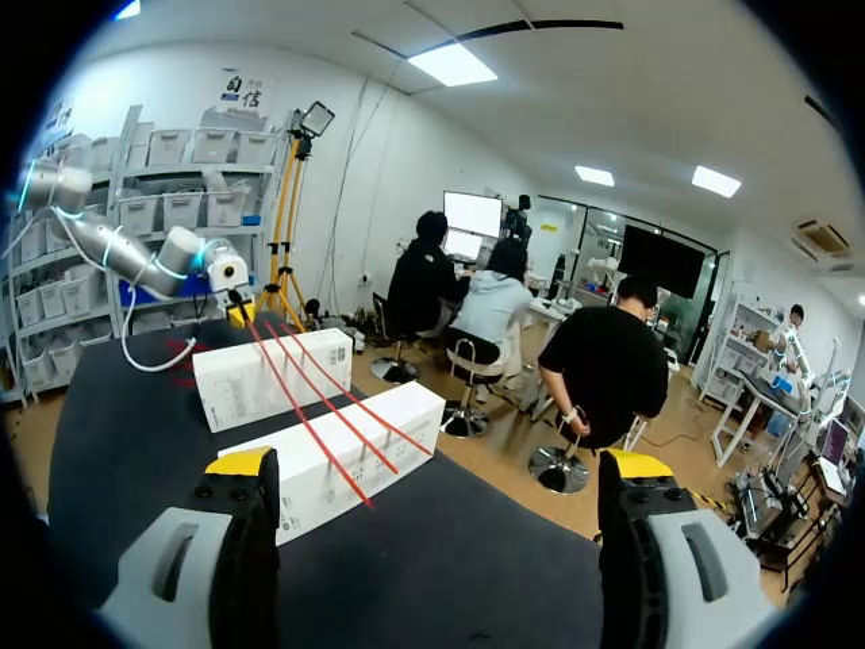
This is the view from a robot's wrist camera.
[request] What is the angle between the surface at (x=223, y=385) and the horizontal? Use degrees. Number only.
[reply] 90
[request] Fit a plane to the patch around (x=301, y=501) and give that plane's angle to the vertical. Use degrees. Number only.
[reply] 1
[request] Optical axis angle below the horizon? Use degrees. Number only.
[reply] 19
